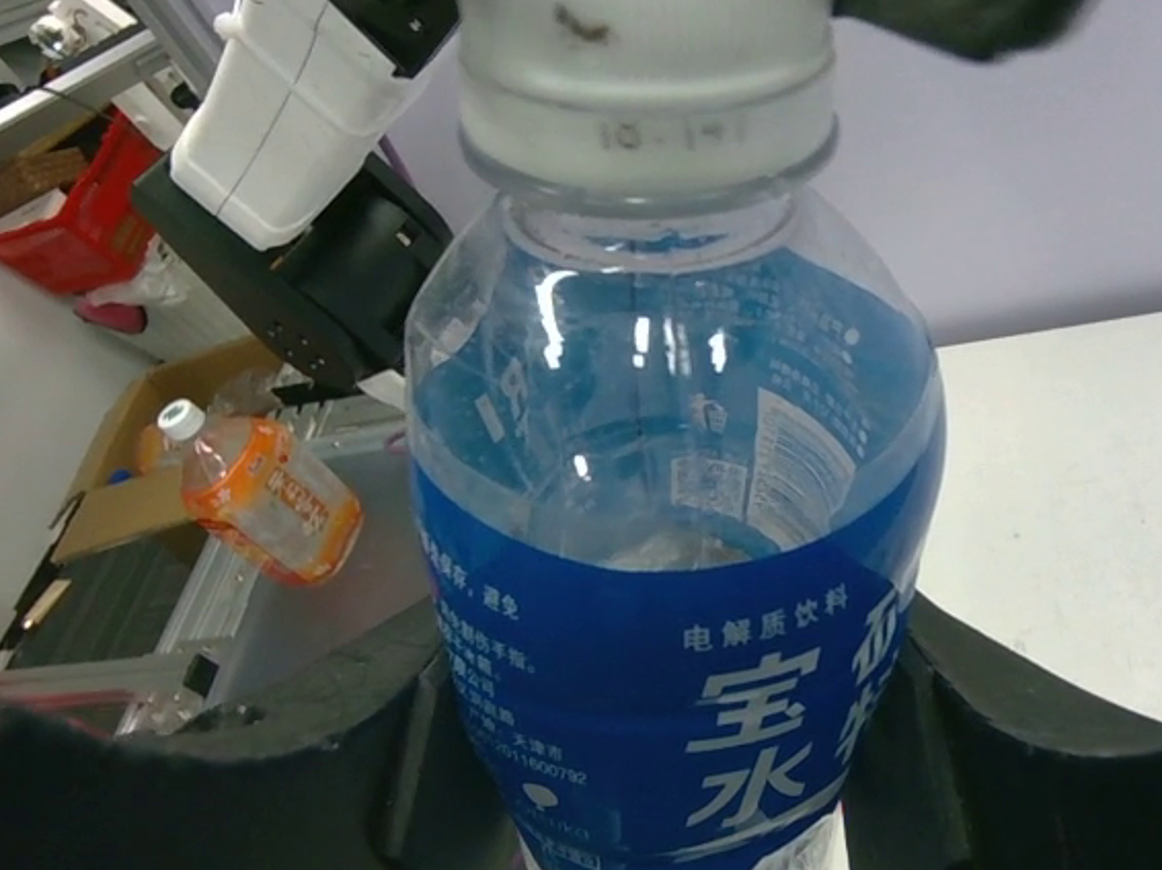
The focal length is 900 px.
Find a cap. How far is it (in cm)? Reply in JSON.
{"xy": [647, 56], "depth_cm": 6.4}
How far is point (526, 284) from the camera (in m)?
0.08
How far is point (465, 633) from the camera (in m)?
0.08
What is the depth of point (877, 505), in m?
0.08
